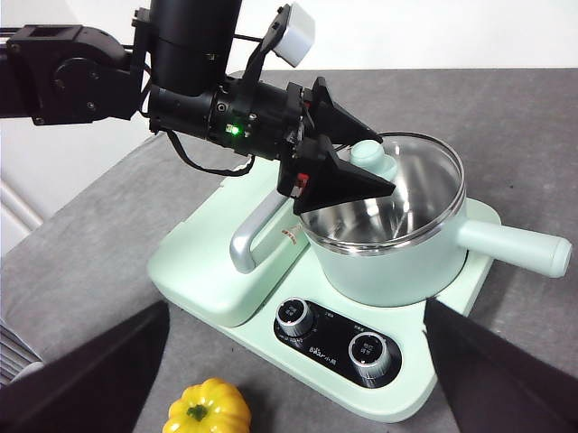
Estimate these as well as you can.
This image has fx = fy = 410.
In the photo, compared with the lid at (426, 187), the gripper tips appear lower.
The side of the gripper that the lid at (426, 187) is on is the right.
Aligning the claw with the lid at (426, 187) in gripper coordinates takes 13 centimeters to the right and 5 centimeters down.
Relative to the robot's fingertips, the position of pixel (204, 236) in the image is higher.
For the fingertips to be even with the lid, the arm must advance 28 centimeters.
